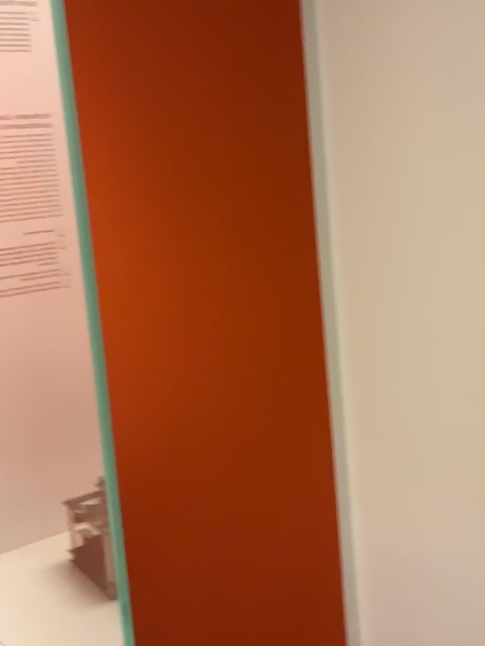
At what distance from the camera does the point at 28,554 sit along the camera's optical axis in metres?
1.23

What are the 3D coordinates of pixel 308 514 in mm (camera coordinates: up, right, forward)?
(-335, 117, 1516)

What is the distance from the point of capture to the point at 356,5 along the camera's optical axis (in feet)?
4.22

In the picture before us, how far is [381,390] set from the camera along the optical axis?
1416 millimetres

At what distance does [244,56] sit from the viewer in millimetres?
1330

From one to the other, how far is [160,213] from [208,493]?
1.51 ft

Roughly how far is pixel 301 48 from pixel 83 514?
2.67ft

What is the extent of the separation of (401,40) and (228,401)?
24.6 inches

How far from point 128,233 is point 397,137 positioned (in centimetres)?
43

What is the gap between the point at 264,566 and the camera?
4.84 ft

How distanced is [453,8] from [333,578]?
39.2 inches

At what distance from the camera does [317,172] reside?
1430 millimetres

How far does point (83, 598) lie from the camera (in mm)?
1077

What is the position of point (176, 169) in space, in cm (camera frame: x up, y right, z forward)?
(23, -10, 128)

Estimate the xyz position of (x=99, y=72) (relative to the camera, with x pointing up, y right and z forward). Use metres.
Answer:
(0.36, -0.21, 1.23)

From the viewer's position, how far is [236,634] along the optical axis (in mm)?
1461

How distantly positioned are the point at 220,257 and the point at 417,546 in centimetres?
57

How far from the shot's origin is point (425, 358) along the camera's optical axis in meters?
1.31

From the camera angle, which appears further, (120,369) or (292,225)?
(292,225)
